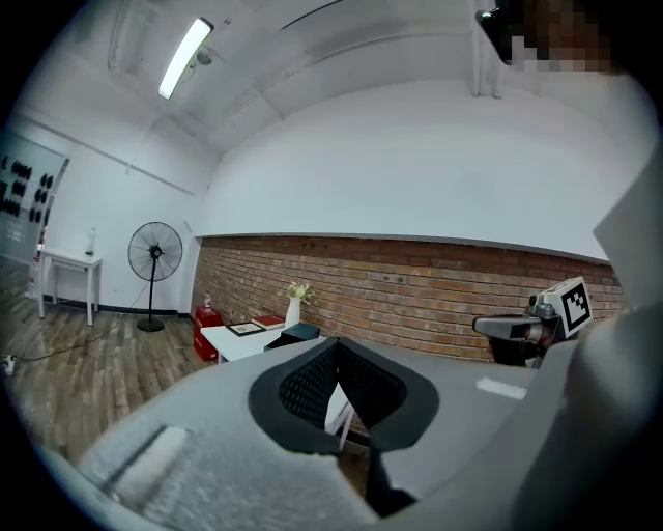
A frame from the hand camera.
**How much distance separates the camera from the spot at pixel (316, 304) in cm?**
107.2

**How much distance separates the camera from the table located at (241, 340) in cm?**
69.3

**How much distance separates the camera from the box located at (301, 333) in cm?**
82.6

